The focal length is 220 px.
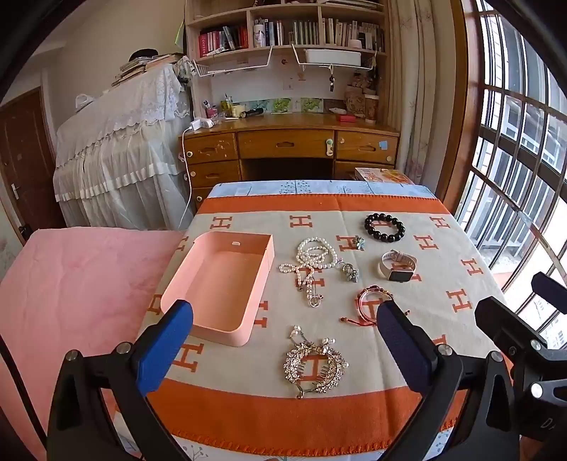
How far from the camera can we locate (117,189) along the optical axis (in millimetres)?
1126

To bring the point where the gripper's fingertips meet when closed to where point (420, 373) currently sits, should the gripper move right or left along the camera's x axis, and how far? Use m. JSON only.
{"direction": "right", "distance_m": 0.053}

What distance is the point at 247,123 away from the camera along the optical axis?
106.0 cm

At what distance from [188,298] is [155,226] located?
48.96 inches

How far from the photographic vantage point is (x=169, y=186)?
114.0 cm

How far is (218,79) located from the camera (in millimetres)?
1201

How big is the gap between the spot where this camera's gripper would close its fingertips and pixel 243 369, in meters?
0.170

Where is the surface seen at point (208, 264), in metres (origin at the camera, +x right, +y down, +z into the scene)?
(-0.131, 0.043, 0.373)

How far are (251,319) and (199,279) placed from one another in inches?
5.03

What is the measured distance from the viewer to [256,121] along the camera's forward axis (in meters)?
1.086

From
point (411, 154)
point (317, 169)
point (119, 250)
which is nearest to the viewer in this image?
point (119, 250)

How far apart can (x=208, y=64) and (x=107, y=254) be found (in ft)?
4.297

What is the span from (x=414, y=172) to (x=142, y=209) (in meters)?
1.653

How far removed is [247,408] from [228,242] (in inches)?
10.54

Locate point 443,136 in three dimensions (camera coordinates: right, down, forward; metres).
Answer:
(0.735, -0.473, 0.706)

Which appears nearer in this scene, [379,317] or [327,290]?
[379,317]

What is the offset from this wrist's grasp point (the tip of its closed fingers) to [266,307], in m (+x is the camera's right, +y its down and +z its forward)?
(-0.023, 0.062, 0.175)

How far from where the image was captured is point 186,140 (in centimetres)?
101.2

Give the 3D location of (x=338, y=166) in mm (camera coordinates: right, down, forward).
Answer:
(291, -381, 1052)

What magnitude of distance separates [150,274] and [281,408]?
20.19 inches

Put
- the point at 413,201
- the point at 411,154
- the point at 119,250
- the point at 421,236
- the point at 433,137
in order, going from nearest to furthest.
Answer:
the point at 421,236 → the point at 413,201 → the point at 119,250 → the point at 433,137 → the point at 411,154

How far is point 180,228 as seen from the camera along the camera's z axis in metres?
1.297

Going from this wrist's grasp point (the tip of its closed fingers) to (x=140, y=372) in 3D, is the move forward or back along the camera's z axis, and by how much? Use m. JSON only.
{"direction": "back", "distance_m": 0.075}

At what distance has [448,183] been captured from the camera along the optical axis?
29.20 inches

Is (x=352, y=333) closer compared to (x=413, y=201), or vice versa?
(x=352, y=333)

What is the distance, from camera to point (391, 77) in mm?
826

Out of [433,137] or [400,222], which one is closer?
[400,222]
